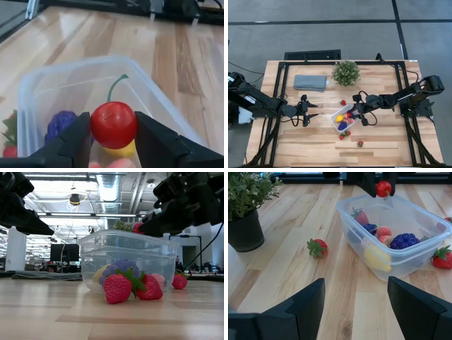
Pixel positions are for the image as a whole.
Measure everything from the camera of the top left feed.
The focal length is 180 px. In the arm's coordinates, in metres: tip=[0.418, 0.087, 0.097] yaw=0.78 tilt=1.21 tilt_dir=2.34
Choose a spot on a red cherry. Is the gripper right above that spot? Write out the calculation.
Red cherry: at (113, 123)
Spot straight below the gripper: (112, 118)
Error right in the picture ≈ -0.001 m
Error up in the picture ≈ -0.013 m
Picture right, in the arm's axes = (cos(yaw), sin(yaw)) = (cos(0.78), sin(0.78)) = (0.711, 0.703)
Picture up, in the arm's axes = (-sin(yaw), cos(yaw)) = (-0.703, 0.711)
Move = error right × picture right + error up × picture up = -0.001 × (0.711, 0.703) + (-0.013) × (-0.703, 0.711) = (0.008, -0.010) m
Goal = tip + move = (0.418, 0.087) + (0.008, -0.010) = (0.426, 0.077) m
Length of the move = √(0.008² + (-0.010)²) = 0.013 m
Lined up (within 0.02 m)? 0.013 < 0.02, so yes
